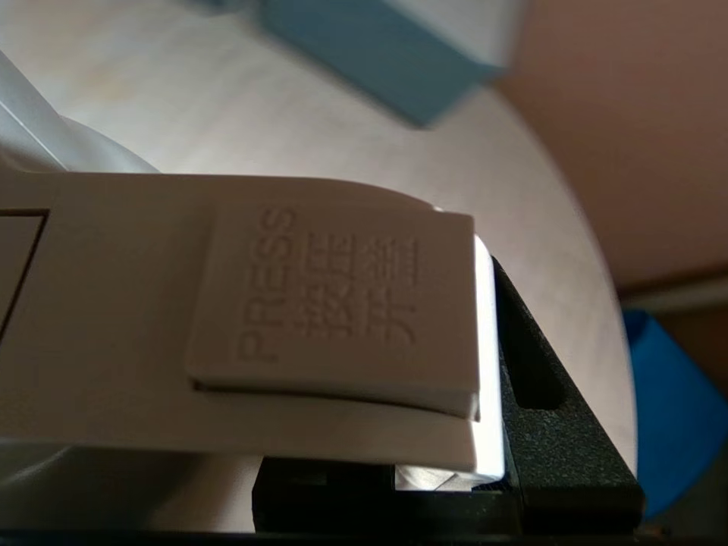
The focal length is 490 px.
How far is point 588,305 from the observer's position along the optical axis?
42.5cm

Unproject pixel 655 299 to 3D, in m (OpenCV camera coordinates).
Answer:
(0.432, 0.040, 0.711)

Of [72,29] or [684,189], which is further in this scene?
[684,189]

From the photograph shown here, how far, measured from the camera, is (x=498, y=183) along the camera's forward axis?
16.16 inches

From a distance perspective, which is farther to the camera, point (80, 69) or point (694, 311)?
point (694, 311)

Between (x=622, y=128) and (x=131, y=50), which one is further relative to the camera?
(x=622, y=128)

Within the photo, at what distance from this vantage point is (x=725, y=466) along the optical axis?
30.61 inches

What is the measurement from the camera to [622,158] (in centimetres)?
52.2

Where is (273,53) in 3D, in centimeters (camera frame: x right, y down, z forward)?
(-6.5, -15.6, 34.9)

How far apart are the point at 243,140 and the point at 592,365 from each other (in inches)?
13.04

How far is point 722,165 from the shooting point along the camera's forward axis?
0.495 meters

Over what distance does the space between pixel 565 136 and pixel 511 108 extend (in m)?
0.071

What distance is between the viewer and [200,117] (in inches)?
12.46

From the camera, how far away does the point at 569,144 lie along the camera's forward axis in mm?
523

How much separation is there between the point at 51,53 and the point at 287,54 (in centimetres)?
14.3

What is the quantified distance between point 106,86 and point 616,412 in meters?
0.448

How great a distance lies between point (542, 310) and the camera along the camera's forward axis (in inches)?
15.62

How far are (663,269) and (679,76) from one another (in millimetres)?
373

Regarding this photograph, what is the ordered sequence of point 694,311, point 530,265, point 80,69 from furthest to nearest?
1. point 694,311
2. point 530,265
3. point 80,69

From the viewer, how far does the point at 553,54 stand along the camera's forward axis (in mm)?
427

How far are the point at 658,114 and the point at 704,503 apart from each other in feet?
2.184

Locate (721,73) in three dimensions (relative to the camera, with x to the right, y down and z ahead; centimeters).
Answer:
(30.2, -16.9, 40.2)

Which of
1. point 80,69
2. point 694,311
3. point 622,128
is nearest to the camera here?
point 80,69
